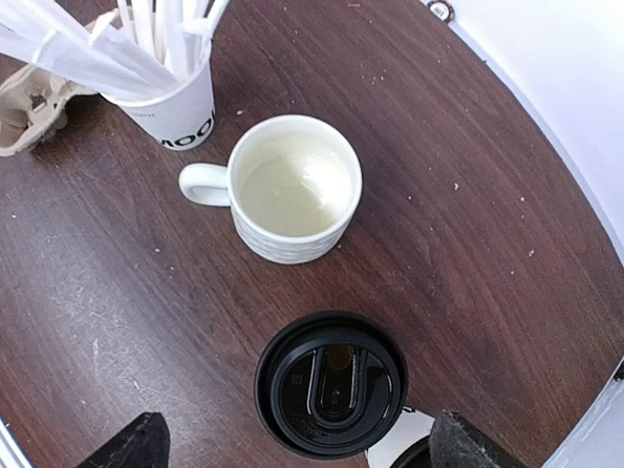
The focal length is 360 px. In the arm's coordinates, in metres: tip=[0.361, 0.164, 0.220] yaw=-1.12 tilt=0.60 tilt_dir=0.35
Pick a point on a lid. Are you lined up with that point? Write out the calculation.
Lid: pixel (331, 377)
Going straight down, the gripper lands at: (288, 384)
Error right in the image ≈ 0.023 m
Error up in the image ≈ 0.002 m
Image right, in the arm's axes = (cos(yaw), sin(yaw)) = (cos(-1.12), sin(-1.12)) = (0.436, -0.900)
Image up, in the arm's axes = (-sin(yaw), cos(yaw)) = (0.900, 0.436)
Move = error right × image right + error up × image up = 0.023 × (0.436, -0.900) + 0.002 × (0.900, 0.436) = (0.012, -0.020) m
Target = tip + move = (0.361, 0.164) + (0.012, -0.020) = (0.373, 0.144) m
Distance to move = √(0.012² + (-0.020)²) = 0.023 m
Lined up (within 0.02 m)? 0.023 ≥ 0.02, so no
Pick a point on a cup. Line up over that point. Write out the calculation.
Cup: pixel (289, 186)
Going straight down, the gripper lands at: (288, 384)
Error right in the image ≈ 0.008 m
Error up in the image ≈ 0.147 m
Image right, in the arm's axes = (cos(yaw), sin(yaw)) = (cos(-1.12), sin(-1.12)) = (0.436, -0.900)
Image up, in the arm's axes = (-sin(yaw), cos(yaw)) = (0.900, 0.436)
Move = error right × image right + error up × image up = 0.008 × (0.436, -0.900) + 0.147 × (0.900, 0.436) = (0.136, 0.057) m
Target = tip + move = (0.361, 0.164) + (0.136, 0.057) = (0.497, 0.221) m
Distance to move = √(0.136² + 0.057²) = 0.147 m
Lined up before moving (within 0.02 m)? 0.147 ≥ 0.02, so no
